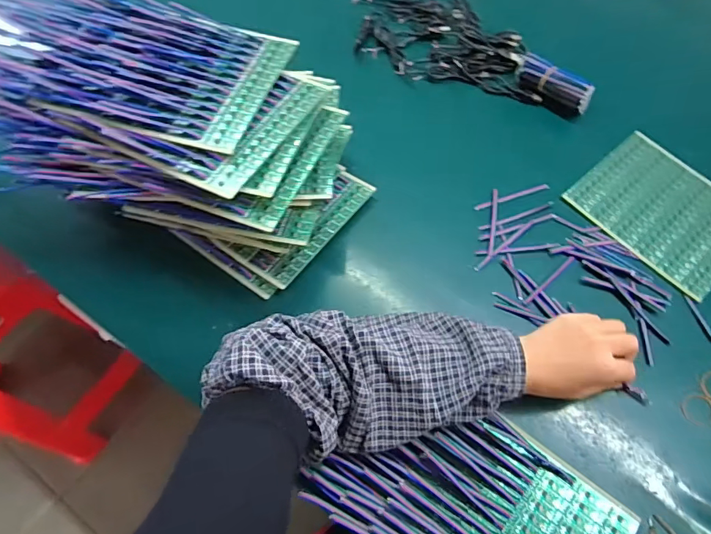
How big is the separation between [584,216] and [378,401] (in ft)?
1.166

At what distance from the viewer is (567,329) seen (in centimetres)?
38.1

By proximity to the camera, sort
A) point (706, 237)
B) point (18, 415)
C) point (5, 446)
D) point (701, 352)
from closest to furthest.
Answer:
1. point (701, 352)
2. point (706, 237)
3. point (18, 415)
4. point (5, 446)

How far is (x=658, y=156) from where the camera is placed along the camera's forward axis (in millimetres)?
575

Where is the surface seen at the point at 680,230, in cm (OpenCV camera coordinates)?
(40.3, -4.4, 51.4)

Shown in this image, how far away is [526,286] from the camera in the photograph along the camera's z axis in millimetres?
485

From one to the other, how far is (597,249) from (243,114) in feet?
1.345

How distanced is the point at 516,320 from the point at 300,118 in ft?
0.992

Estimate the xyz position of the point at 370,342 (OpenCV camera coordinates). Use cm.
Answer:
(1.4, 6.5, 37.1)

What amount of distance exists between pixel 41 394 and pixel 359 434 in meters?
1.246

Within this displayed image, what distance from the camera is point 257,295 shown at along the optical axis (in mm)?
504

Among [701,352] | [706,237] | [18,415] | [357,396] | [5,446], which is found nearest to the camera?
[357,396]

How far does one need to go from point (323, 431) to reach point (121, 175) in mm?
308

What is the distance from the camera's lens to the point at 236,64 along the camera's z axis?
0.490 meters

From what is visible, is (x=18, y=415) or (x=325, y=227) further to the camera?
(x=18, y=415)

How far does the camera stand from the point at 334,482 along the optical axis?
1.267 ft

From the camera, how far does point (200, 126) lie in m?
0.446

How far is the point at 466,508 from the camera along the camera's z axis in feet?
1.236

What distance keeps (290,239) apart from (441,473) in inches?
10.55

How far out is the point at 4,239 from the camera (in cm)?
53.8

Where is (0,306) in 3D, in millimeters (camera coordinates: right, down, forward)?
(-601, 74, 851)

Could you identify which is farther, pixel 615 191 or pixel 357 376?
pixel 615 191

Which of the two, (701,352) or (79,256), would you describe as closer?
(701,352)
